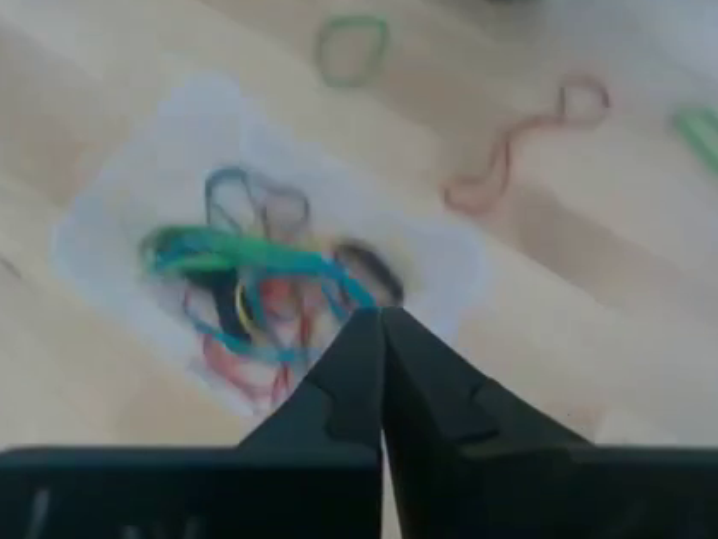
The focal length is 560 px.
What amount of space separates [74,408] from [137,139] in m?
0.186

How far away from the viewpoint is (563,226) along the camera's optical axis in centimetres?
37.5

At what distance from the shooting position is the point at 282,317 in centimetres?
33.4

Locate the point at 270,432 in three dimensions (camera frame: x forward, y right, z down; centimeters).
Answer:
(6.3, -1.0, 1.9)

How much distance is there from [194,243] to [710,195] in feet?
1.137

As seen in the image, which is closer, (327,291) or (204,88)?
(327,291)

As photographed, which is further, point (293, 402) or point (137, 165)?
point (137, 165)

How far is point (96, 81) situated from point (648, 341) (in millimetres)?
418

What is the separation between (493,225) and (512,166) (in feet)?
0.150

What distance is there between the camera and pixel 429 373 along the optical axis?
3.20 inches

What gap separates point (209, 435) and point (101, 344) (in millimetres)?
90

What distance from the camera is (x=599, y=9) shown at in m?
0.425

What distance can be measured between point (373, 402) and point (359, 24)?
0.399 meters

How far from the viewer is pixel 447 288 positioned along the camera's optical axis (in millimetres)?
360

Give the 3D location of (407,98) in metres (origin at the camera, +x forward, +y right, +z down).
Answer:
(0.399, 0.034, -0.123)

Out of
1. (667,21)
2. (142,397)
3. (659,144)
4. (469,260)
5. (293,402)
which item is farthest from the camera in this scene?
(667,21)

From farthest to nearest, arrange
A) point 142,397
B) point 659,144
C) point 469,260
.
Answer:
point 659,144
point 469,260
point 142,397

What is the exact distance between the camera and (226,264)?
0.336 m

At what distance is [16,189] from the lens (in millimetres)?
367

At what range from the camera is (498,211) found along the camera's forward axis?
37.6cm

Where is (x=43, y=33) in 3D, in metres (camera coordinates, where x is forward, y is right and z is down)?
(0.403, -0.242, -0.181)

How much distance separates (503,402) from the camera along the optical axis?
74 mm

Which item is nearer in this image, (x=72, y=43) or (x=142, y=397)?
(x=142, y=397)
